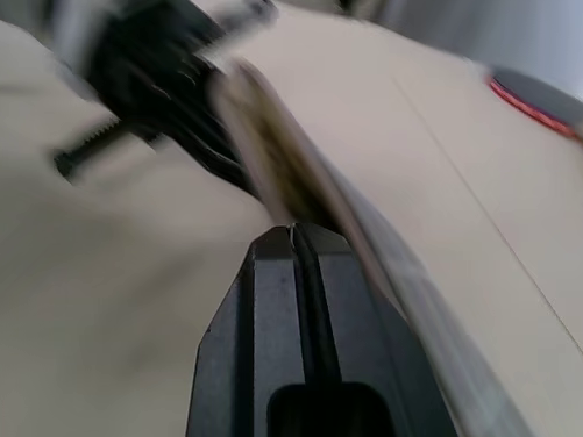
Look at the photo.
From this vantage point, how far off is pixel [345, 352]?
approximately 6.1 centimeters
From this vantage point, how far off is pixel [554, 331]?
approximately 28.4 centimeters
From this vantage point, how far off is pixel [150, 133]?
approximately 20.1 centimeters
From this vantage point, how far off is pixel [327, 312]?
approximately 6.5 centimeters
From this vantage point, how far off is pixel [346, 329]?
approximately 6.4 centimeters
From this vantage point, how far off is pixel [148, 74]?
approximately 18.7 centimeters
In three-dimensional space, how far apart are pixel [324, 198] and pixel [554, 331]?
approximately 24.2 centimeters
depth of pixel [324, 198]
approximately 10.9 centimeters
